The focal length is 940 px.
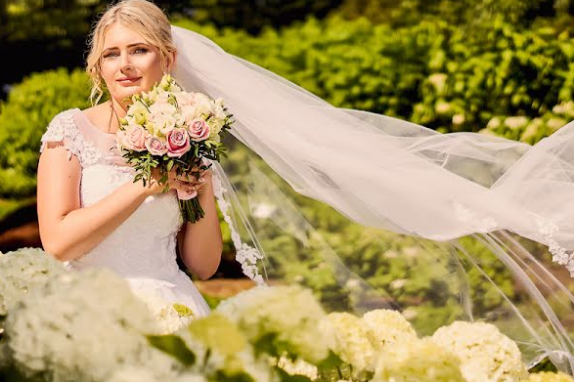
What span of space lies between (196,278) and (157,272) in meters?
4.35

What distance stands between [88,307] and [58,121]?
2.67 metres

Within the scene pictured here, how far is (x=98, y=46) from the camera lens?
3.83 meters

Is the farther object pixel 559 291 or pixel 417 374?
pixel 559 291

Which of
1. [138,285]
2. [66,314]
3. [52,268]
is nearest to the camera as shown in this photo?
[66,314]

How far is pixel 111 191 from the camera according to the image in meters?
3.76

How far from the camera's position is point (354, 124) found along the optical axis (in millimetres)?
3956

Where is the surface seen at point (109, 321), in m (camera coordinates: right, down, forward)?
(-0.24, 0.18, 1.26)

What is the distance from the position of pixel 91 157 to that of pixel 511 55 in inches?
184

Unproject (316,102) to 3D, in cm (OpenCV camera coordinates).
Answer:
(13, -39, 409)

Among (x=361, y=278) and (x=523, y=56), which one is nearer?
(x=361, y=278)

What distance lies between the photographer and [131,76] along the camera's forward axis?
12.3 ft

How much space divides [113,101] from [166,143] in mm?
758

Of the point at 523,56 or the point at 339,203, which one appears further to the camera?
the point at 523,56

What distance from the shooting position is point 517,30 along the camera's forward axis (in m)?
8.70

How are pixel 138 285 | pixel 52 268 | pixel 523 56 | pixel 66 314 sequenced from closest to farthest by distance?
1. pixel 66 314
2. pixel 52 268
3. pixel 138 285
4. pixel 523 56

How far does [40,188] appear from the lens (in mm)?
3729

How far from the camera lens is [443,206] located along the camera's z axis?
3647 mm

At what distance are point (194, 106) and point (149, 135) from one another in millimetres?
203

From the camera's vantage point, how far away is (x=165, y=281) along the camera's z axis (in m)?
3.77

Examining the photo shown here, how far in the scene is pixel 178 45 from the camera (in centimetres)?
402

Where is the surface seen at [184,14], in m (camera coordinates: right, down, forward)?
(-3.64, -6.27, 33.52)

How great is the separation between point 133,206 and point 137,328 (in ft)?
7.44
